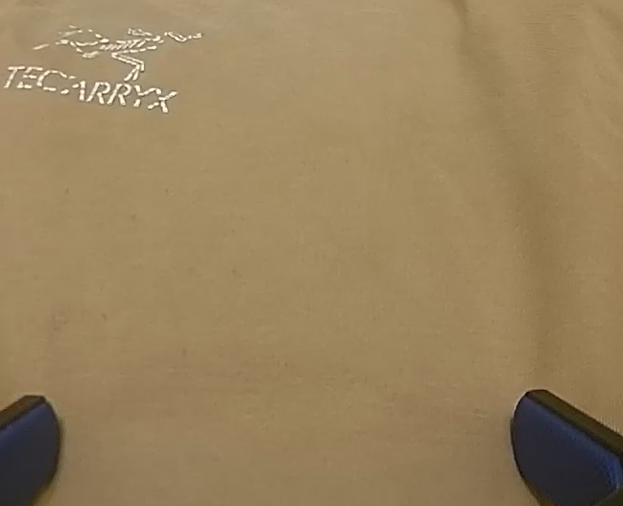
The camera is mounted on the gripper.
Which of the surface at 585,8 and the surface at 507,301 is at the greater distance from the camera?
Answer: The surface at 585,8
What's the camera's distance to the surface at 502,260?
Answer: 18.0 centimetres
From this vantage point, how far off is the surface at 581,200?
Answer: 18.8 centimetres
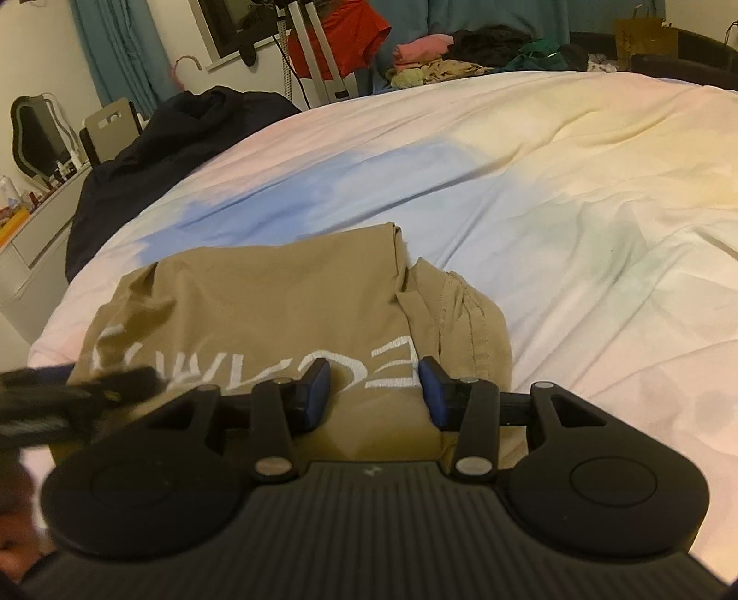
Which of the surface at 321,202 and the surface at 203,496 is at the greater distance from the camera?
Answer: The surface at 321,202
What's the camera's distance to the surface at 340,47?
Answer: 99.7 centimetres
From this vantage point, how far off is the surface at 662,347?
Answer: 13.6 centimetres
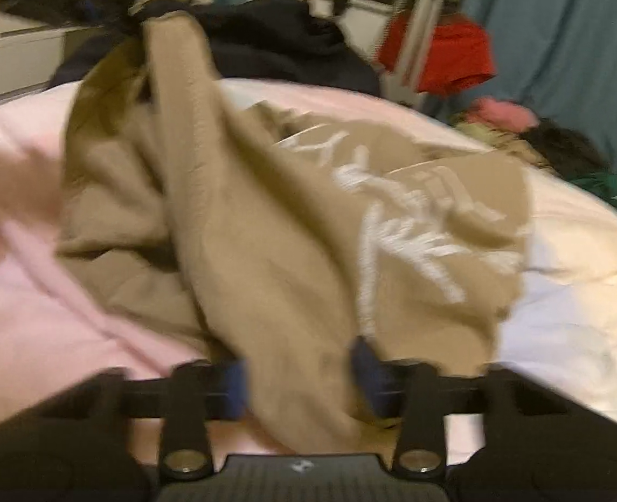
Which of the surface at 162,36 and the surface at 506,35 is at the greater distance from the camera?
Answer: The surface at 506,35
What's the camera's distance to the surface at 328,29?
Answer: 57.4 centimetres
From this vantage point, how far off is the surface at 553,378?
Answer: 24.3 centimetres
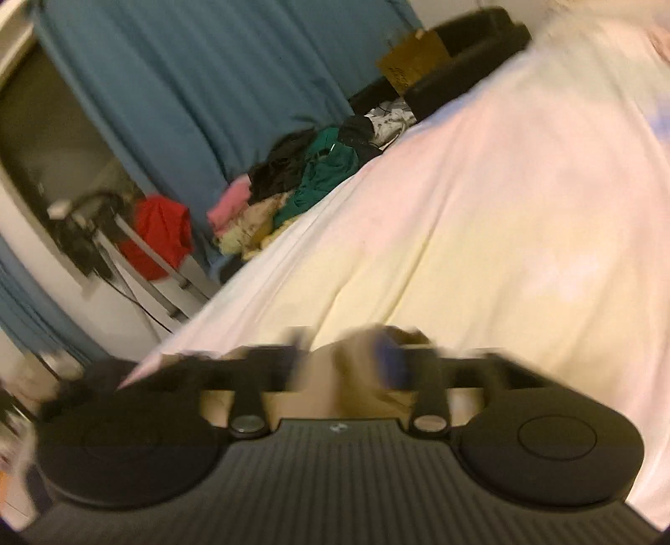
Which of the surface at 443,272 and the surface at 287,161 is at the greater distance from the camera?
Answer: The surface at 287,161
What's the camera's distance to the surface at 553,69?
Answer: 31.8 centimetres
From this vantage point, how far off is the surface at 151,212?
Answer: 97.8 centimetres
